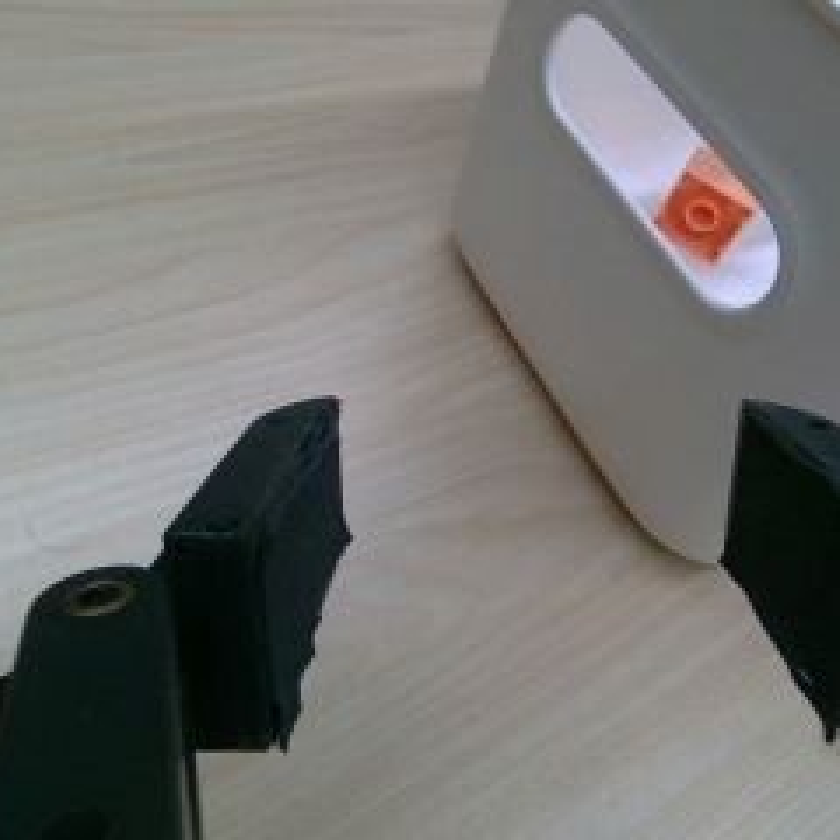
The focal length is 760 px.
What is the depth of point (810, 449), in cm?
8.7
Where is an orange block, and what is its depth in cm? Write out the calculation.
Location: (708, 208)
Endpoints: (677, 185), (737, 233)
Size in the image = √((737 - 677)² + (233 - 185)²) = 77 px
Physical size ≈ 3.1 cm
Distance = focal length · physical size / size in the image = 760 · 3.1 / 77 = 30.6 cm
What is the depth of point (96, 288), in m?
0.23
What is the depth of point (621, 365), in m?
0.20
